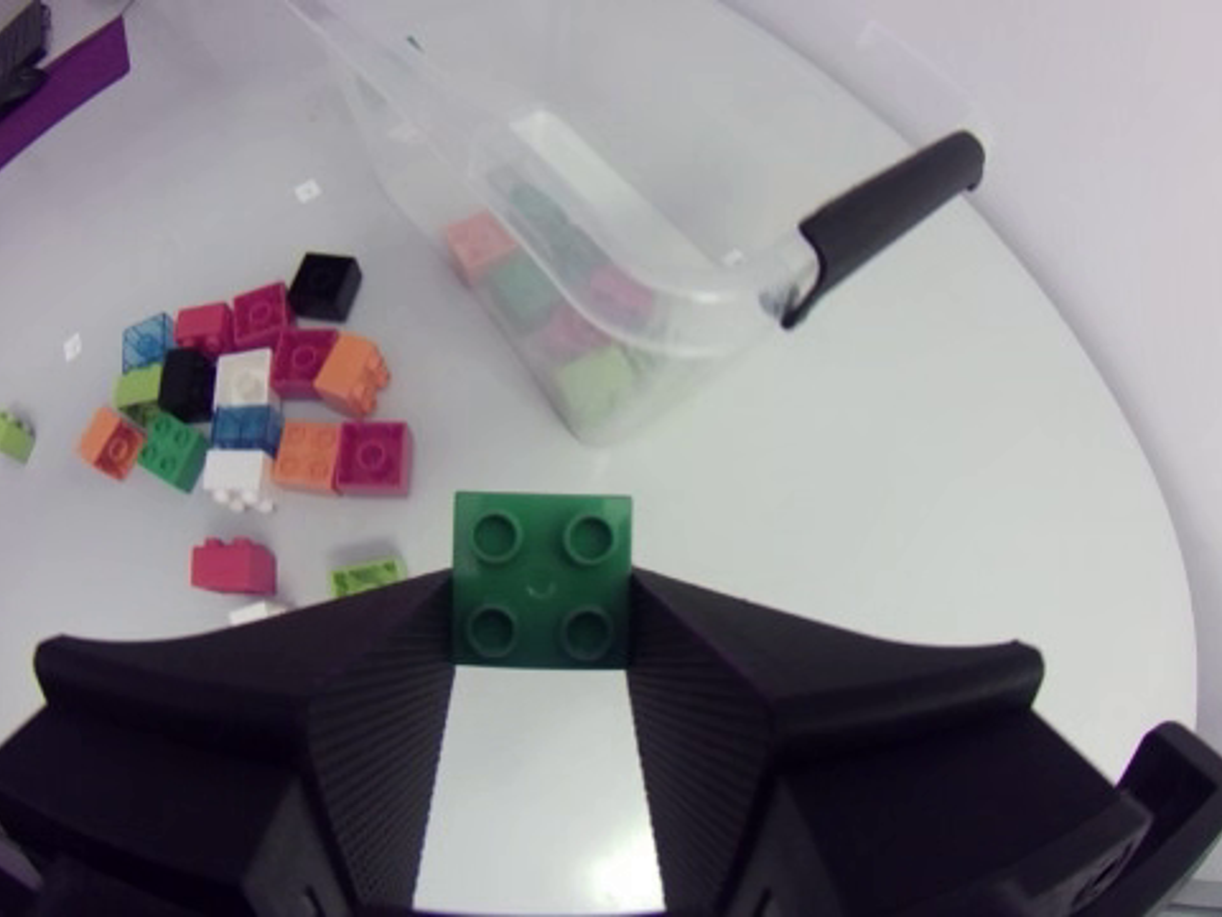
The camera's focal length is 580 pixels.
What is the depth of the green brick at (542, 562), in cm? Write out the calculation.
True size ~ 2.9 cm
Edge pixels: (540, 669), (544, 495)
Size in pixels = sqrt((544 - 540)**2 + (669 - 495)**2) = 174 px
Depth = focal length * true size / size in pixels = 580 * 2.9 / 174 = 9.7 cm
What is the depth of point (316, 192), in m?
0.341
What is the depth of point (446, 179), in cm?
20.3
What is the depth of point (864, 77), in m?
0.181
